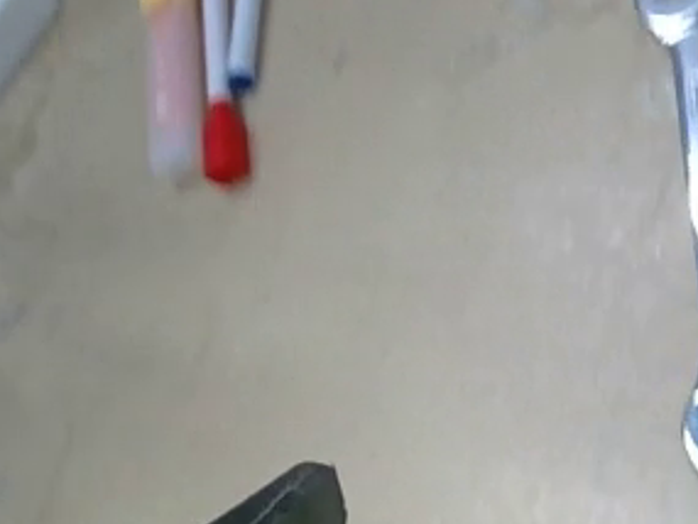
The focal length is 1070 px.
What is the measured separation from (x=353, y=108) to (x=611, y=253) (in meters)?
0.126

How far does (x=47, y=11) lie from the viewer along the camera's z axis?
1.753ft

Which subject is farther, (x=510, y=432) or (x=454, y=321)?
(x=454, y=321)

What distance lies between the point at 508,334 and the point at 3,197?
279 millimetres

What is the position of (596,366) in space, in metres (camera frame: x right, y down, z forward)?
(0.072, 0.030, 0.304)

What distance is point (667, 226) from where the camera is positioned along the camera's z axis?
0.995ft

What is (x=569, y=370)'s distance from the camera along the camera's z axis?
1.015 ft

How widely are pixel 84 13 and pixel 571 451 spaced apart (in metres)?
0.330

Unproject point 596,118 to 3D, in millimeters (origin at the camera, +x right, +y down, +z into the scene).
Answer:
(78, -45, 330)

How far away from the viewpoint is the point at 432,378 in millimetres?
340

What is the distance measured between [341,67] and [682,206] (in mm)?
155

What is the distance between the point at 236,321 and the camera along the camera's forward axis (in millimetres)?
403

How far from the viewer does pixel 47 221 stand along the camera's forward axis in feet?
1.611

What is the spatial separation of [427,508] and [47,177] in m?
0.256

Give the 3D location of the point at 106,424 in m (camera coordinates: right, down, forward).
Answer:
(-0.089, 0.063, 0.430)

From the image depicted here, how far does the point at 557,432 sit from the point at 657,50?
0.123 meters

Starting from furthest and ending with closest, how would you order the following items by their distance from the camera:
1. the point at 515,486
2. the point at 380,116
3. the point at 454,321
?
1. the point at 380,116
2. the point at 454,321
3. the point at 515,486

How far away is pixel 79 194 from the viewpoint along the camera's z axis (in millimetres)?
484

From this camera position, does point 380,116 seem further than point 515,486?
Yes

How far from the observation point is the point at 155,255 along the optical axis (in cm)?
44.2

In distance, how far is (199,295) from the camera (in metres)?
0.419

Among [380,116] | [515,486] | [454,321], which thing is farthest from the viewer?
[380,116]
